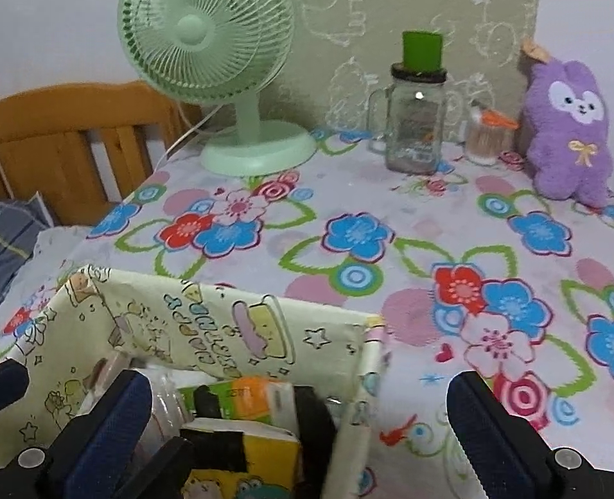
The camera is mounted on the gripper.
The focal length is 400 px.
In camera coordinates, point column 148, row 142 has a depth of seven hundred thirty-eight millimetres.
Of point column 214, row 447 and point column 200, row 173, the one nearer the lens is point column 214, row 447.
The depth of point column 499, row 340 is two hundred ninety millimetres.
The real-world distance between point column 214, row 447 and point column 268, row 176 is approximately four hundred eighteen millimetres.
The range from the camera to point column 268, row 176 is five hundred twenty-three millimetres.
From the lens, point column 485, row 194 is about four hundred sixty-nine millimetres away.
